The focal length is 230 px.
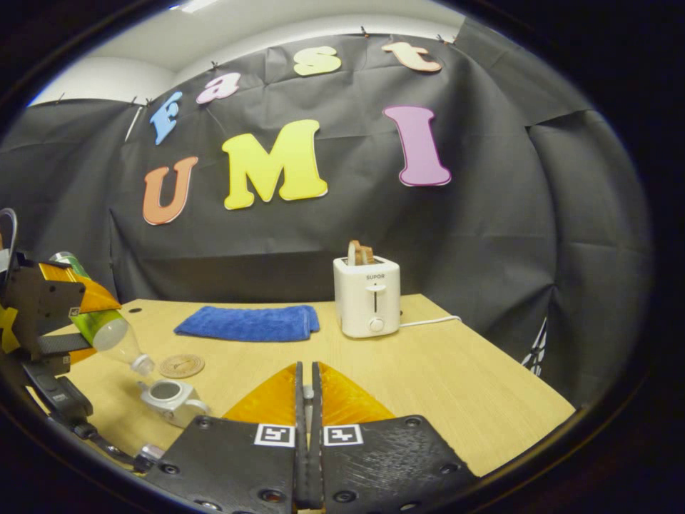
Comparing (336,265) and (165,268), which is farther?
(165,268)

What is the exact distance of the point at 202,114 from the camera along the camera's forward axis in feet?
2.203

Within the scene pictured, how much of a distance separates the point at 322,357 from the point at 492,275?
54.1cm

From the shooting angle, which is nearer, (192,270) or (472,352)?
(472,352)

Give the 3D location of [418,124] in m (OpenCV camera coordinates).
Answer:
(0.249, -0.453, 0.562)

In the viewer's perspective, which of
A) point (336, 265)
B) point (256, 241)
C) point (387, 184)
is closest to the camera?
point (336, 265)

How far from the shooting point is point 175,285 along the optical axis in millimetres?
695

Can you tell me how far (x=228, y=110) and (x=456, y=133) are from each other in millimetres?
849

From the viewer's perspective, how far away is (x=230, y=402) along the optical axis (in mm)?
228

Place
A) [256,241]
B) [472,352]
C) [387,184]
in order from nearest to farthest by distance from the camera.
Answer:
1. [472,352]
2. [387,184]
3. [256,241]

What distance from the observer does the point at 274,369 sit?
330 millimetres

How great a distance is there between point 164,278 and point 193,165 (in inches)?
20.51

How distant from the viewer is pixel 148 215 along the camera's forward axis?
0.688 meters

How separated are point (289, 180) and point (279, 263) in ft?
0.951

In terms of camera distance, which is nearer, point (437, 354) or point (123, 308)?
point (437, 354)

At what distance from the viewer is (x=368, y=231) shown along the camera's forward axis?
62.8 cm

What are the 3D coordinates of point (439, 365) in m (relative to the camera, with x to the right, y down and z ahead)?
(0.169, 0.199, 0.316)

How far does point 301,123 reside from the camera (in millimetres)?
630

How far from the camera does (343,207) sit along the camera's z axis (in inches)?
24.67

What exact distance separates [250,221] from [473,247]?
0.673 metres

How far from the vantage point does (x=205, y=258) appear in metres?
0.672

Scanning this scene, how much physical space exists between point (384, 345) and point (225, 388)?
0.975ft

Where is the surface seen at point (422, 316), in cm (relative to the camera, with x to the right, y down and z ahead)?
(19.8, 16.1, 51.9)
